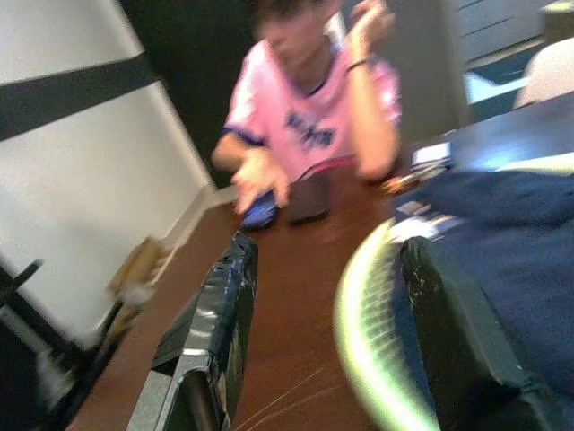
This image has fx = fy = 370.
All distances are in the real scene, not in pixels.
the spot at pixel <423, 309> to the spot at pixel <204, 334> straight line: 5 cm
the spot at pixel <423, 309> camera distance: 9 cm
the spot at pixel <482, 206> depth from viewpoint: 27 cm
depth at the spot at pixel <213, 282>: 8 cm
